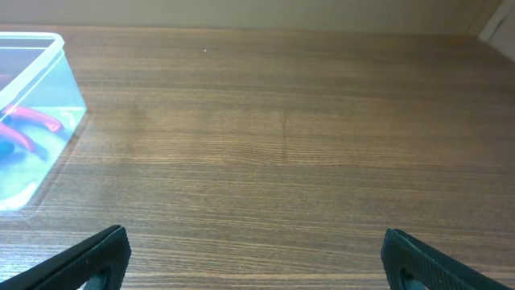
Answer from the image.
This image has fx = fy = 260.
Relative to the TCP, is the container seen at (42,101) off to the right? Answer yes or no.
no
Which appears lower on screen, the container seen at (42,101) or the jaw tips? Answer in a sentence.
In the image, the jaw tips appear lower than the container seen at (42,101).
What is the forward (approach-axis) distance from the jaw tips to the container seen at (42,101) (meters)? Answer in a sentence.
Along the gripper's pointing direction, the container seen at (42,101) lies ahead of the fingertips by 0.201 m.
